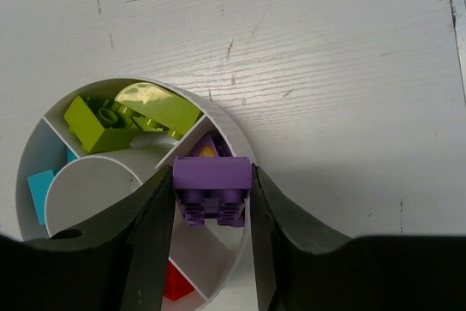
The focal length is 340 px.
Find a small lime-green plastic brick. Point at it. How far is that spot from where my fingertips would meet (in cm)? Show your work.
Where the fingertips would meet: at (213, 174), depth ≈ 14.9 cm
Small lime-green plastic brick: at (103, 131), depth ≈ 19.6 cm
Ahead = object depth - fingertip depth = 19.6 - 14.9 = 4.7 cm
Right of the fingertips ≈ -6.7 cm
Down from the fingertips ≈ -2.0 cm
Total distance = sqrt(ahead^2 + right^2 + down^2) = sqrt(4.7^2 + (-6.7)^2 + (-2.0)^2) = 8.4 cm
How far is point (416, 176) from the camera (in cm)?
25.0
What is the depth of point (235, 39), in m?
0.274
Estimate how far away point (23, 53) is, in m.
0.313
